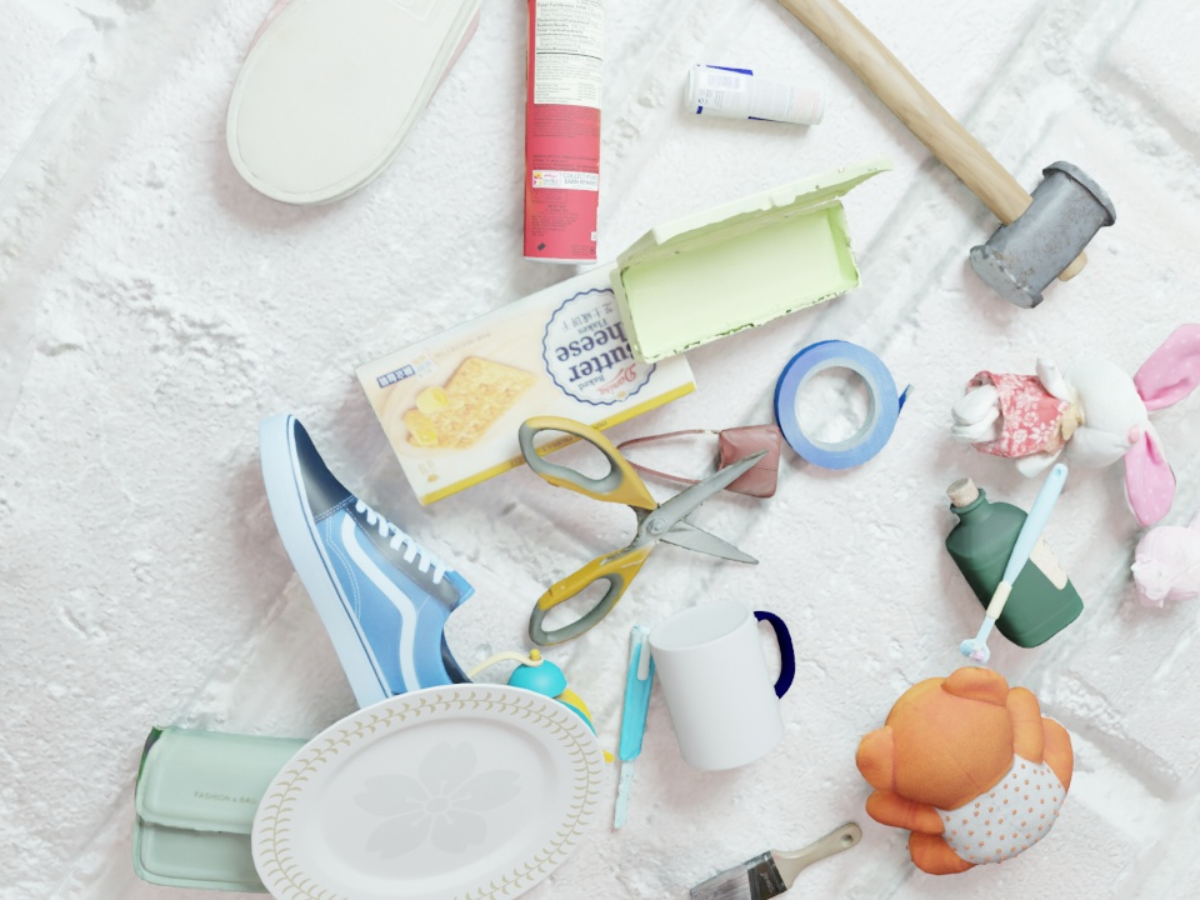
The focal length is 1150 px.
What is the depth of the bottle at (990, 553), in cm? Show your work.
Edges: (953, 482), (1051, 638)
True size ≈ 13.9 cm
Apparent size = sqrt((1051 - 953)^2 + (638 - 482)^2) = 184 px
Depth = focal length * true size / apparent size = 1150 * 13.9 / 184 = 86.9 cm
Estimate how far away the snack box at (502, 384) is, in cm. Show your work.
Edges: (404, 474), (686, 357)
True size ≈ 20.8 cm
Apparent size = sqrt((686 - 404)^2 + (474 - 357)^2) = 305 px
Depth = focal length * true size / apparent size = 1150 * 20.8 / 305 = 78.4 cm
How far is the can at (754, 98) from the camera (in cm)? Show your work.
Edges: (687, 88), (824, 103)
True size ≈ 9.4 cm
Apparent size = sqrt((824 - 687)^2 + (103 - 88)^2) = 138 px
Depth = focal length * true size / apparent size = 1150 * 9.4 / 138 = 78.3 cm
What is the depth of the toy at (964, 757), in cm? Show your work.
Edges: (914, 863), (1062, 725)
True size ≈ 15.6 cm
Apparent size = sqrt((1062 - 914)^2 + (863 - 725)^2) = 202 px
Depth = focal length * true size / apparent size = 1150 * 15.6 / 202 = 88.8 cm
